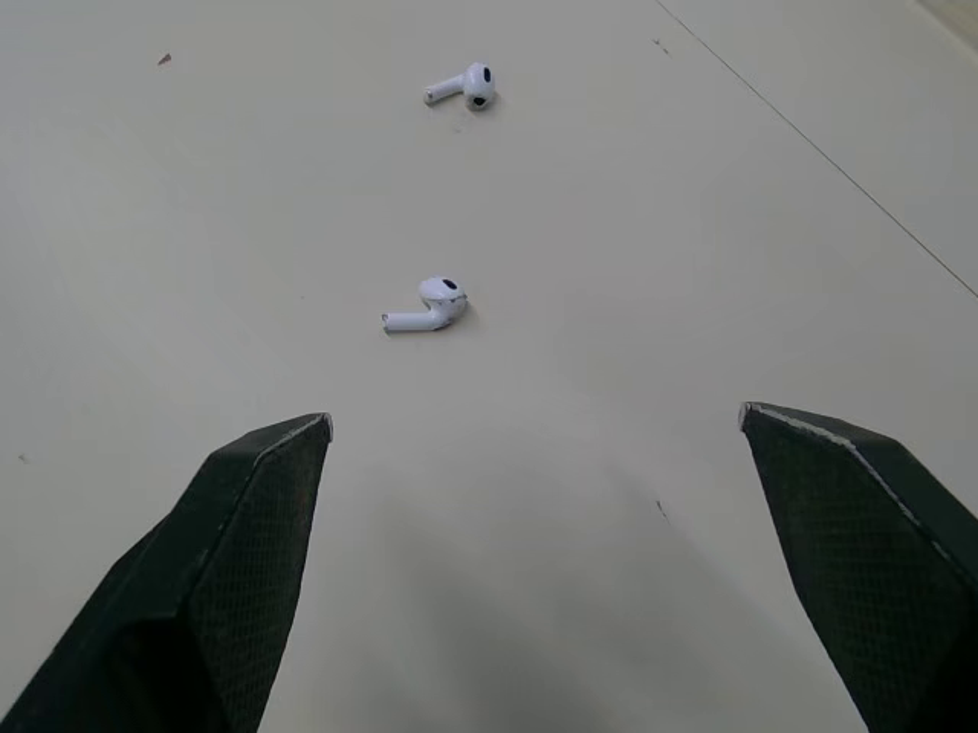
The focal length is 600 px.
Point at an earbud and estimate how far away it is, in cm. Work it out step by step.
Pixel: (443, 297)
Edges: (403, 331), (457, 285)
Size in pixels = √((457 − 403)² + (331 − 285)²) = 71 px
Actual size ≈ 2.4 cm
Depth = focal length × actual size ÷ size in pixels = 600 × 2.4 ÷ 71 = 20.3 cm
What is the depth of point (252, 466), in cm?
7.2
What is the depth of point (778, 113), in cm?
29.4
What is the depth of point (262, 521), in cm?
7.2
